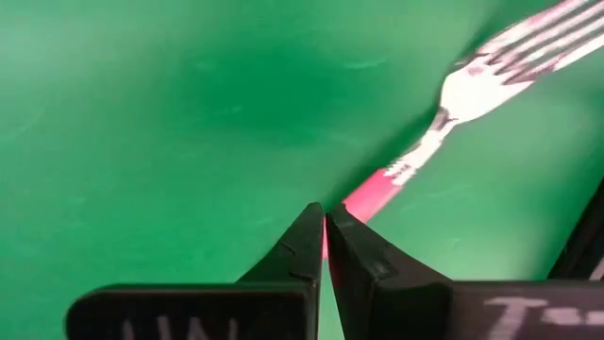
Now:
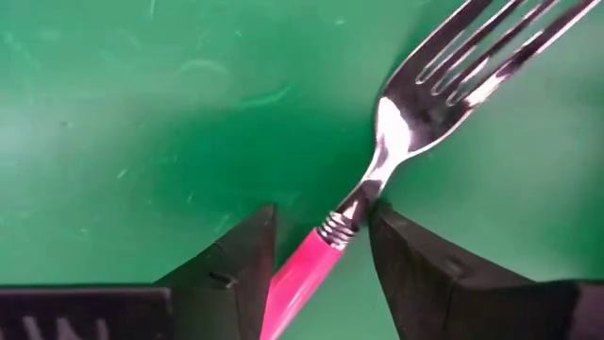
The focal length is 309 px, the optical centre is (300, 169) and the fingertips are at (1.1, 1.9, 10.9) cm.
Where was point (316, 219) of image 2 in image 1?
[381, 163]
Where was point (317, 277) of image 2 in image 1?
[380, 203]
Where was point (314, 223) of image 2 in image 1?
[379, 166]
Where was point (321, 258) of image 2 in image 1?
[383, 190]
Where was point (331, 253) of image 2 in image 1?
[392, 187]
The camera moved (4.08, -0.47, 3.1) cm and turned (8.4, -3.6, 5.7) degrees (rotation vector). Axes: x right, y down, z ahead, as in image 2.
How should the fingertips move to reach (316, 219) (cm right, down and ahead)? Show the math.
In image 1: (381, 163)
Lens distortion: small
Without the rotation = (381, 163) rotated by (-8.4, 3.6, -5.7) degrees = (404, 200)
Parallax in x = 404 - 316 = 88 px
Pixels from centre = 404 - 300 = 104 px
Depth = (focal length * move right - pixels from centre * move ahead) / parallax = (309 * 4.08 - 104 * 3.1) / 88 = (1260.72 - 322.4) / 88 = 938.32 / 88 = 10.7 cm
Right of the camera = (x - centre x) * depth / focal length = (316 - 300) * 10.7 / 309 = 0.6 cm
Down from the camera = (y - centre y) * depth / focal length = (219 - 169) * 10.7 / 309 = 1.7 cm
From the fingertips = (right, down, depth) - fingertips = (0.6, 1.7, 10.7) - (1.1, 1.9, 10.9) = (-0.5, -0.2, -0.2) cm
Would the fingertips close on that exact spot? yes
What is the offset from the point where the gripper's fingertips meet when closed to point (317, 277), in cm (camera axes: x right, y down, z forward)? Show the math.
In image 1: (380, 203)
Lens distortion: small
Without the rotation = (380, 203) rotated by (-8.4, 3.6, -5.7) degrees = (409, 241)
Parallax in x = 409 - 317 = 92 px
Pixels from centre = 409 - 300 = 109 px
Depth = (focal length * move right - pixels from centre * move ahead) / parallax = (309 * 4.08 - 109 * 3.1) / 92 = (1260.72 - 337.9) / 92 = 922.82 / 92 = 10.0 cm
Right of the camera = (x - centre x) * depth / focal length = (317 - 300) * 10.0 / 309 = 0.6 cm
Down from the camera = (y - centre y) * depth / focal length = (277 - 169) * 10.0 / 309 = 3.5 cm
From the fingertips = (right, down, depth) - fingertips = (0.6, 3.5, 10.0) - (1.1, 1.9, 10.9) = (-0.5, 1.6, -0.9) cm
Would the fingertips close on that exact spot? maybe
